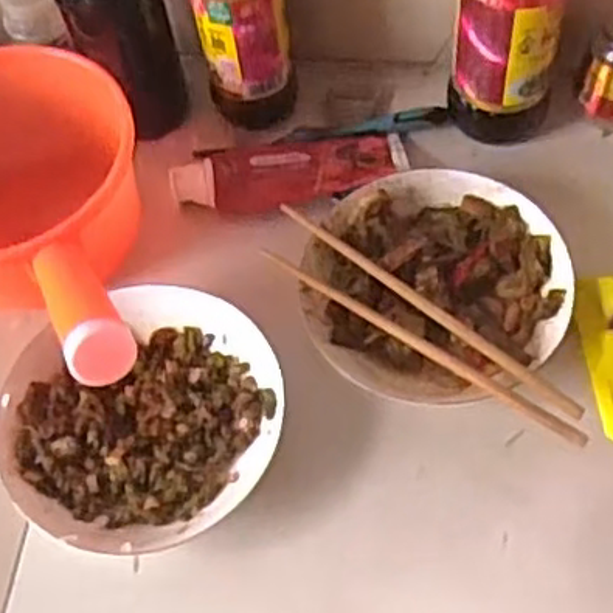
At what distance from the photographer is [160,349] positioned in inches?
24.11

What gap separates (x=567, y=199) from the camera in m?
0.673

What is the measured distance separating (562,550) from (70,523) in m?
0.286

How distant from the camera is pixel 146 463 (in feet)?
1.858

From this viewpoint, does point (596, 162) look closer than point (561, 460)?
No

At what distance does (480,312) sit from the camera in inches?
23.80

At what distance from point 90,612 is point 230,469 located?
0.376 ft

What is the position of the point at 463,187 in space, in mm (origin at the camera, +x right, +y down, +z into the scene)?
(107, -82, 642)

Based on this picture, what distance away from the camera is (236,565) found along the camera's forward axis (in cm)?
56.0

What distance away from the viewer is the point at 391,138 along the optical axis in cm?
68.8

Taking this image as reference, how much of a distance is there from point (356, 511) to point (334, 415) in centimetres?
6.1

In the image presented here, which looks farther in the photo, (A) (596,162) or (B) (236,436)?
(A) (596,162)

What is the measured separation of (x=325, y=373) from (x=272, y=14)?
243mm

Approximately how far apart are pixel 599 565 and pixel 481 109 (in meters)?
0.317

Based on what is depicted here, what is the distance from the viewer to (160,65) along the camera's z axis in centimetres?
68.1

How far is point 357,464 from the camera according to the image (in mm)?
583

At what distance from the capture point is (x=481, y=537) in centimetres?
55.3

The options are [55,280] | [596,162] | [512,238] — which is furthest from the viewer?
[596,162]

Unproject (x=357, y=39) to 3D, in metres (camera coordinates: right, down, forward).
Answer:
(0.039, -0.201, 0.711)

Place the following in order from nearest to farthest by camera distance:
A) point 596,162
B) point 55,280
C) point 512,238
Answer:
point 55,280, point 512,238, point 596,162

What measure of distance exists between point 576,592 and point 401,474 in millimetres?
123

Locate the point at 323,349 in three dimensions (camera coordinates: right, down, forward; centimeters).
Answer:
(1.1, 2.8, 59.4)

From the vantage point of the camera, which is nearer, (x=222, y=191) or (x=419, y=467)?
(x=419, y=467)
